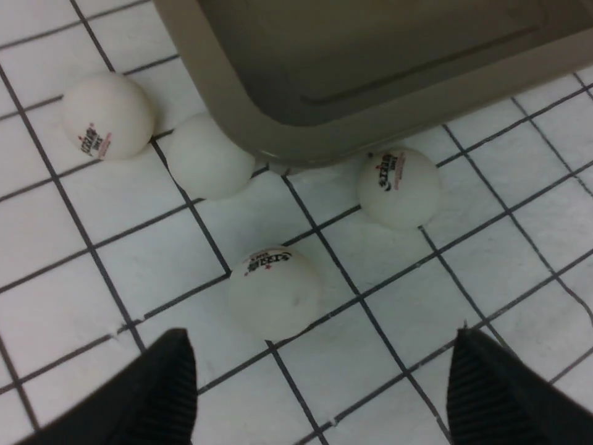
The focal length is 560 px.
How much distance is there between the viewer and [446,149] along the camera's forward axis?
303mm

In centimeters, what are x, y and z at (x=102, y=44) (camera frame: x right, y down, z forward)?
(-10.2, -9.3, 29.9)

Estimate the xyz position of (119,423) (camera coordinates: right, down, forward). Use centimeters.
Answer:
(-2.5, 2.9, 8.0)

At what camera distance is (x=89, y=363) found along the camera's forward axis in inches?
9.30

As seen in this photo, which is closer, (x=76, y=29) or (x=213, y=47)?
(x=213, y=47)

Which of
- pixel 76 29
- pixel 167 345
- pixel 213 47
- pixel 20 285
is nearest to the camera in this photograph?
pixel 167 345

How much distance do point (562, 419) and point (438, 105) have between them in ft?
0.477

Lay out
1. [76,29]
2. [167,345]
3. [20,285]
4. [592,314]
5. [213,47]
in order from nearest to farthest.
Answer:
[167,345] → [213,47] → [20,285] → [592,314] → [76,29]

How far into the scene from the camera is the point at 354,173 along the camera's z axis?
28.9 cm

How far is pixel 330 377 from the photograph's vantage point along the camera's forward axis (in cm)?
24.7

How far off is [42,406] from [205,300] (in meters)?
0.076

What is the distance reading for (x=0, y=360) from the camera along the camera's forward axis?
9.13 inches

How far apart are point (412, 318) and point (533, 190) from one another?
0.340 ft

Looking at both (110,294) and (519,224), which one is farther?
(519,224)

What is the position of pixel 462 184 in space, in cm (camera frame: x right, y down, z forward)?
(8.8, -2.0, 29.5)

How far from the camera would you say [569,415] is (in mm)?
80

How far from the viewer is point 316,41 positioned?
0.315m

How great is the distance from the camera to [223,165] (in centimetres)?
24.7

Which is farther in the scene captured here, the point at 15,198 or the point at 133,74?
the point at 133,74

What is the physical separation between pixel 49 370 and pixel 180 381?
15.5 centimetres

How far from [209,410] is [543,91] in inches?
10.10

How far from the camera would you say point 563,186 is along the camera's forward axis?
303 millimetres

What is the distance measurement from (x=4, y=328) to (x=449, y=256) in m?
0.204
